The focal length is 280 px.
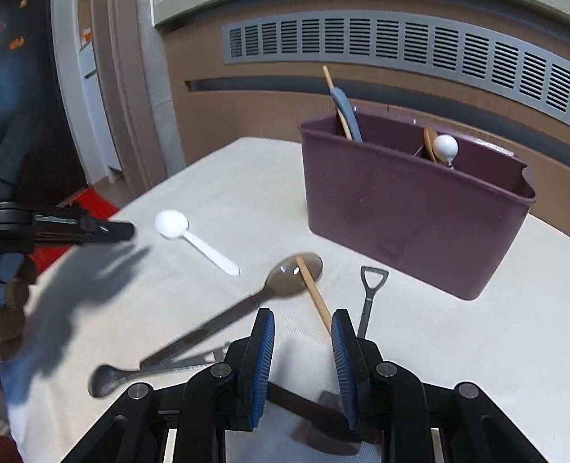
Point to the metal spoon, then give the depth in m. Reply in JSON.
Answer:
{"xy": [258, 296], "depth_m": 0.214}

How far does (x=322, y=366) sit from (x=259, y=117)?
1.416 feet

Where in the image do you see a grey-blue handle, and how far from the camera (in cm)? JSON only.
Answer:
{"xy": [346, 113], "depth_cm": 24.2}

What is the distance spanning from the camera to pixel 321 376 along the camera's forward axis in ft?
0.523

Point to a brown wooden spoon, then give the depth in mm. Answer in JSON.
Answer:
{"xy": [429, 144], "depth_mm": 192}

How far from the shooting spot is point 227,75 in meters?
0.455

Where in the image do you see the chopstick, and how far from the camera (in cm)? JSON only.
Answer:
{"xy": [315, 294], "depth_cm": 20.8}

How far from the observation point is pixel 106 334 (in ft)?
0.625

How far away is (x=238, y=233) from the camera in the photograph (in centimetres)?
27.9

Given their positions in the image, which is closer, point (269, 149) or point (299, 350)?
point (299, 350)

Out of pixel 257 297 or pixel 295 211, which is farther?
pixel 295 211

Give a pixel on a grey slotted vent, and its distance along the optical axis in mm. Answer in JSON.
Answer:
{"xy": [416, 45], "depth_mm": 255}

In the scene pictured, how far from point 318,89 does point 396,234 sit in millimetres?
286

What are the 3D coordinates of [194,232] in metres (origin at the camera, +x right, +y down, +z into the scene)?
(-0.098, 0.001, 0.287)

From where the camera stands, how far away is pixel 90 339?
18.5 cm

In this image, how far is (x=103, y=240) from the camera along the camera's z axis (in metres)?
0.213

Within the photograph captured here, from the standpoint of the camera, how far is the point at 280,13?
32.8cm

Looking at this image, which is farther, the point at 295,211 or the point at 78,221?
the point at 295,211

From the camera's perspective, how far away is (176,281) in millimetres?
234

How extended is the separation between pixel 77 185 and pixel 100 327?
1933 millimetres

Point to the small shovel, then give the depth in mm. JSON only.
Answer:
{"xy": [371, 296], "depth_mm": 206}

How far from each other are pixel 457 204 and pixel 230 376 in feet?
0.541

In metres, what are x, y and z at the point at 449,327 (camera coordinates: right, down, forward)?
(0.123, 0.072, 0.173)
